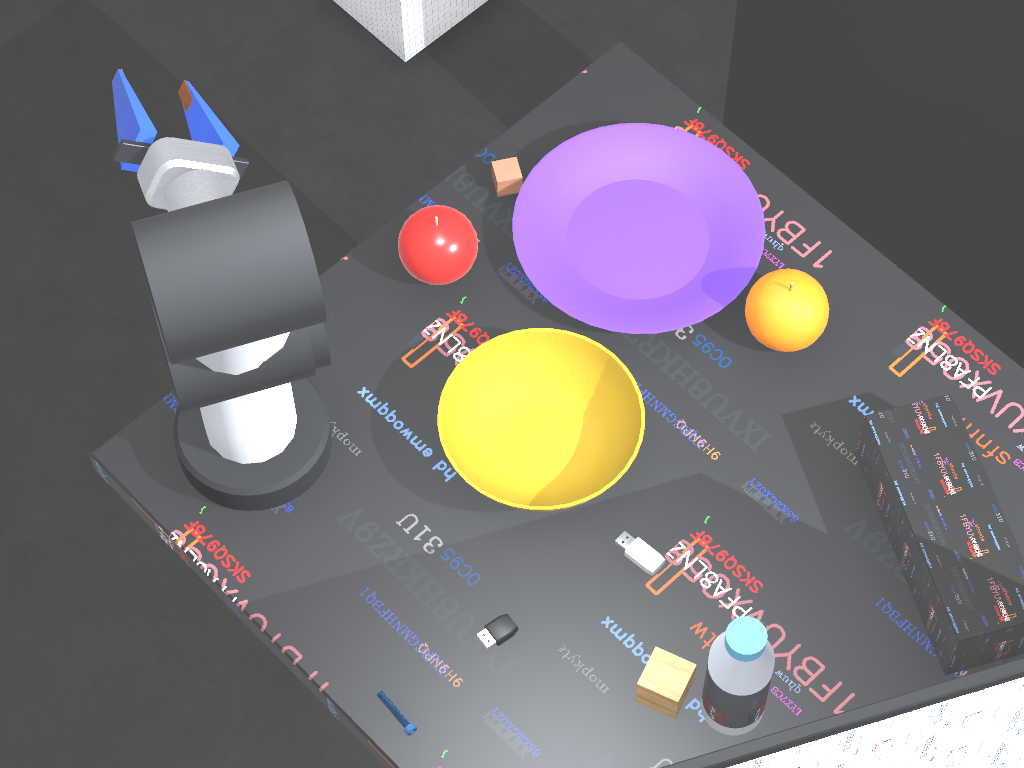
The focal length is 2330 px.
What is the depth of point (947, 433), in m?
1.83
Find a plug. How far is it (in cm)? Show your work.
Location: (498, 631)
Edges: (481, 642), (513, 621)
Apparent size = √((513 - 481)² + (642 - 621)²) = 38 px
Actual size ≈ 3.0 cm
Depth = focal length × actual size / apparent size = 2330 × 3.0 / 38 = 183.9 cm
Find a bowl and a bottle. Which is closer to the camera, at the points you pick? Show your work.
Bowl: pixel (541, 419), depth ≈ 191.3 cm
Bottle: pixel (738, 677), depth ≈ 169.2 cm
Depths: 169.2 < 191.3
Answer: bottle
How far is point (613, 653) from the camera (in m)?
1.81
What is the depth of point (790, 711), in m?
1.79
